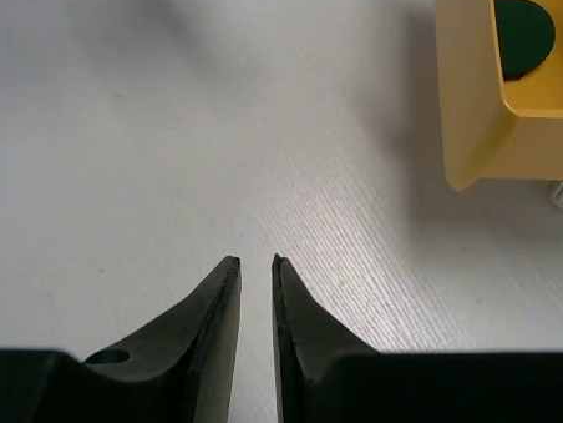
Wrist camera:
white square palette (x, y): not in view
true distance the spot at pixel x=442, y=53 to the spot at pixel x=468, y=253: 15 centimeters
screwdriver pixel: no screwdriver in view
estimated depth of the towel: no towel in view
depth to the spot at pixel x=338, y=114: 38 centimeters
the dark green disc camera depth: 27 centimeters
